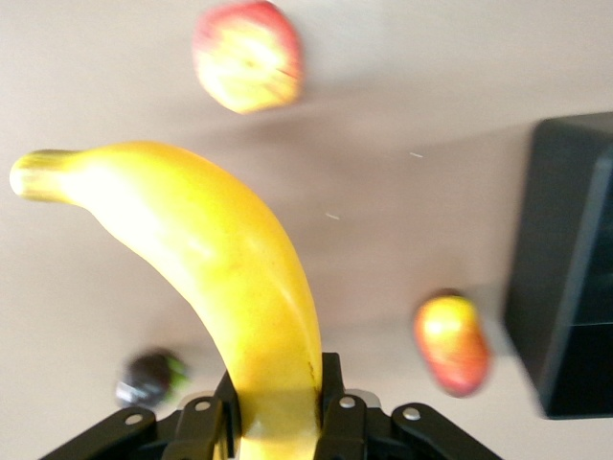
farther object (pixel (447,204) | pixel (82,24)) = pixel (447,204)
viewer distance to pixel (349,281) (inches) = 14.6
pixel (392,255) camera distance (inches) = 14.0
pixel (136,361) to pixel (12,285) straight line (inches) = 5.9
d(pixel (392,255), pixel (349,281)) (inches) = 2.0
distance camera to pixel (12,285) (inches) = 15.0
depth of pixel (186,323) (inches) = 15.7
est. distance pixel (186,323) to pixel (82,24) (inches) = 11.2
